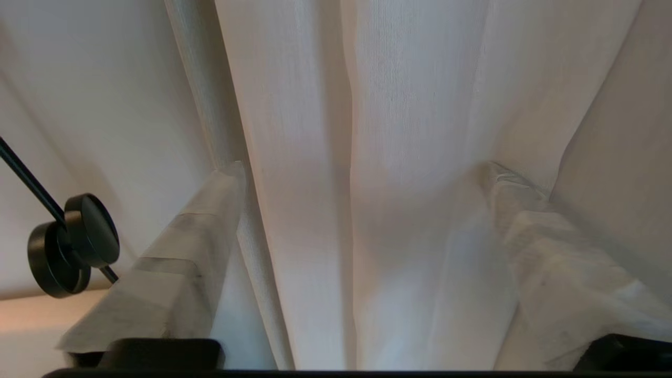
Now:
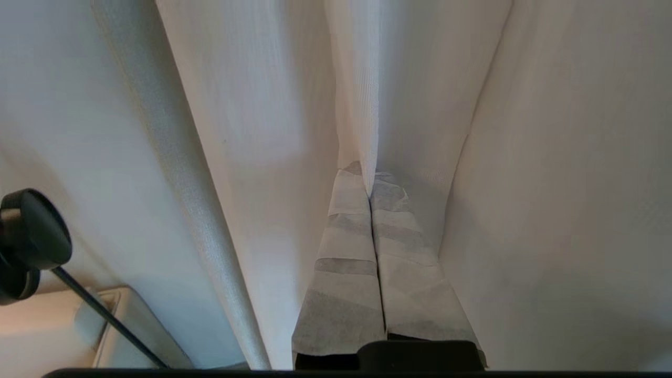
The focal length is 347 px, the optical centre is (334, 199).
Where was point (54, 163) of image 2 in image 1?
[107, 170]
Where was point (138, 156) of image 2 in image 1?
[181, 166]
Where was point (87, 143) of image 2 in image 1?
[136, 152]
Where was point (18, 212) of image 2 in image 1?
[78, 214]
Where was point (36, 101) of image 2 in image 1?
[97, 114]
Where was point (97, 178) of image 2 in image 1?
[143, 185]
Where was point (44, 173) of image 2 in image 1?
[97, 179]
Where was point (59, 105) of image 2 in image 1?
[115, 118]
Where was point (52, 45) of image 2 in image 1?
[114, 65]
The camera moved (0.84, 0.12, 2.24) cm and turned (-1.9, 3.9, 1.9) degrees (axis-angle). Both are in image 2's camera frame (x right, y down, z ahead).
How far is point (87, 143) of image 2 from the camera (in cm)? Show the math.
Same point in image 1: (136, 152)
Lens distortion: small
Corrected for the turn = (136, 152) rotated by (1.9, -3.9, -1.9) degrees = (101, 145)
Shift in x = 101 - 87 = 14 px
Pixels from centre = 101 - 334 = -233 px
Depth = (focal length * move right - pixels from centre * move ahead) / shift = (347 * 0.84 - (-233) * 2.24) / 14 = (291.48 - (-521.92)) / 14 = 813.4 / 14 = 58.1 cm
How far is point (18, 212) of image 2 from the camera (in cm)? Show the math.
Same point in image 1: (78, 214)
Lens distortion: small
Corrected for the turn = (78, 214) rotated by (1.9, -3.9, -1.9) degrees = (40, 212)
Shift in x = 40 - 18 = 22 px
Pixels from centre = 40 - 334 = -294 px
Depth = (focal length * move right - pixels from centre * move ahead) / shift = (347 * 0.84 - (-294) * 2.24) / 22 = (291.48 - (-658.56)) / 22 = 950.04 / 22 = 43.2 cm
